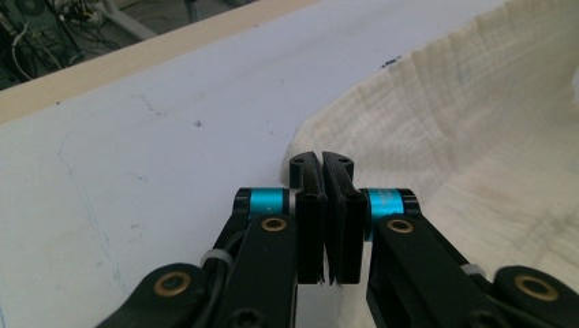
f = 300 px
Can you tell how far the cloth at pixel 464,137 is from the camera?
206mm
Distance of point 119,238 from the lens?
174mm
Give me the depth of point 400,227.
71mm
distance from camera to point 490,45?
196mm
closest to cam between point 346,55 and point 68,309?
point 68,309
